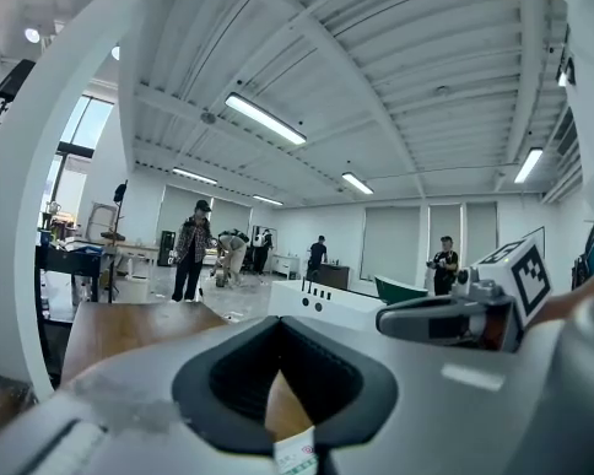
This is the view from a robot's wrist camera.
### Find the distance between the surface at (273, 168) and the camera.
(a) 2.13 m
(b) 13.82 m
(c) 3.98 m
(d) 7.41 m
(c) 3.98 m

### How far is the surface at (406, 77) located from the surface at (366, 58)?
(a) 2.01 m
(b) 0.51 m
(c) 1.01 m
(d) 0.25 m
(b) 0.51 m

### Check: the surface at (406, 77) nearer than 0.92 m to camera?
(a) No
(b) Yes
(a) No

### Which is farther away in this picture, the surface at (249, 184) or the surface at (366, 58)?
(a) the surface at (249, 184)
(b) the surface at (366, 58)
(a) the surface at (249, 184)

